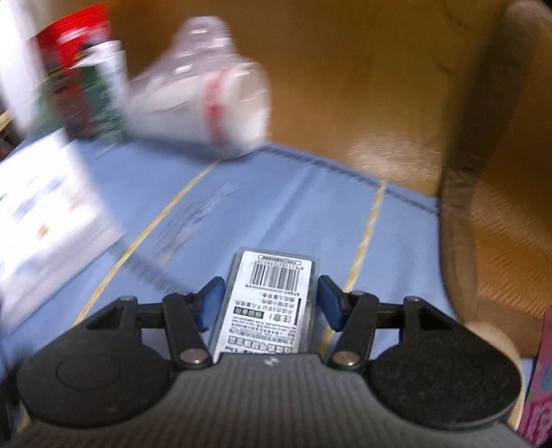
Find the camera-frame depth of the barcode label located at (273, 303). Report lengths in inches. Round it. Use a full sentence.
The barcode label located at (273, 303) lies at roughly 5 in from the camera.
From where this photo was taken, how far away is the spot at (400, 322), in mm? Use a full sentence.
The spot at (400, 322) appears at a camera distance of 80 mm.
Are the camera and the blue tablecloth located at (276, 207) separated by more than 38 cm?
no
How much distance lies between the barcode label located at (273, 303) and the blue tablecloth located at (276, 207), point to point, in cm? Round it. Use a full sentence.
Going straight from the barcode label located at (273, 303) to the blue tablecloth located at (276, 207) covers 10 cm.
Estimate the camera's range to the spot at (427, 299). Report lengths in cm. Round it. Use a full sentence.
The camera sees the spot at (427, 299) at a depth of 16 cm.
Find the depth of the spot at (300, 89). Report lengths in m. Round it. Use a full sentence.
The camera is separated from the spot at (300, 89) by 0.27 m.
